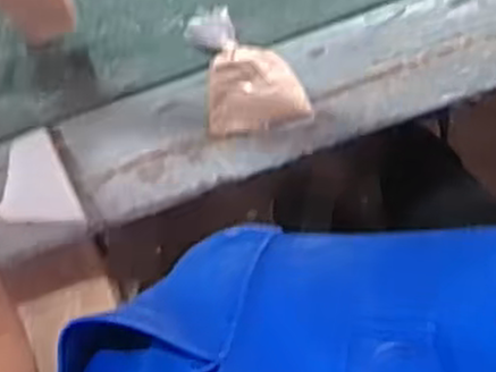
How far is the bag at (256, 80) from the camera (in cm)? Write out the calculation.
Edge pixels: (223, 6), (253, 134)
Real span ≈ 9.2 cm
Span in pixels = sqrt((253 - 223)^2 + (134 - 6)^2) = 131 px
Focal length ≈ 860 px
Depth = focal length * real span / span in pixels = 860 * 9.2 / 131 = 60.4 cm
